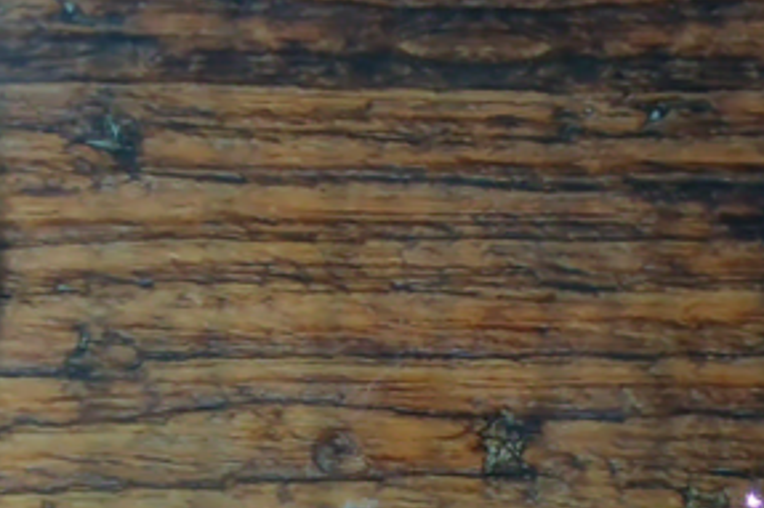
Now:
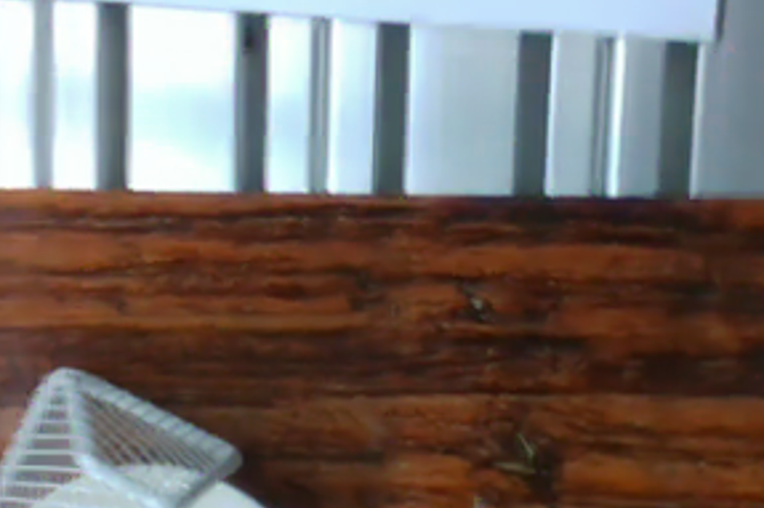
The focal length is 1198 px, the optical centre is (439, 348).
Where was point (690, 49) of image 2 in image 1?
out of view
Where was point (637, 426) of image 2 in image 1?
[200, 109]
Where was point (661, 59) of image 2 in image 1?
out of view
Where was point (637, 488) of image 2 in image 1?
[201, 158]
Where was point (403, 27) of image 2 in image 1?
out of view
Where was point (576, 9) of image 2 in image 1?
out of view
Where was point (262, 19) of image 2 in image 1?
out of view
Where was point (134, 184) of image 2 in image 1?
out of view
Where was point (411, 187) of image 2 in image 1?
out of view
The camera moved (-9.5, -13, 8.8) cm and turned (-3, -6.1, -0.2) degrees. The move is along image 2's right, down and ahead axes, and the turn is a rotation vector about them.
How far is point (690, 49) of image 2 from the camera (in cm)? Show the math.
Same point in image 1: out of view, so can't triangulate
Estimated depth: about 33.3 cm
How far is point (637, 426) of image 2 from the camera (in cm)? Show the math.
Same point in image 1: (200, 109)
Lens distortion: small
With the camera's turn undone = (200, 109) rotated by (3, 6.1, 0.2) degrees = (329, 47)
Parallax in y = 47 - 426 = -379 px
Pixels from centre = 47 - 348 = -301 px
Depth = (focal length * move down - pixels from centre * move ahead) / parallax = (1198 * (-13) - (-301) * 8.8) / (-379) = (-15574 - (-2648.8)) / (-379) = -12925.2 / (-379) = 34.1 cm
